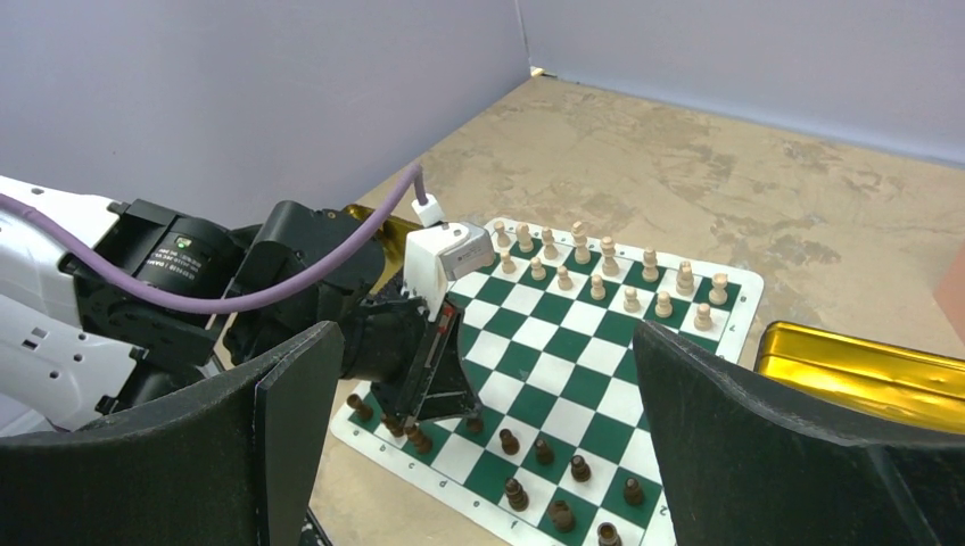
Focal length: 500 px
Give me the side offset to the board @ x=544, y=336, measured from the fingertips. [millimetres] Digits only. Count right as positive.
56
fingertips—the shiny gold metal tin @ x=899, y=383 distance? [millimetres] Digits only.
398
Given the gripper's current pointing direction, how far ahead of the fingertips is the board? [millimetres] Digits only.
194
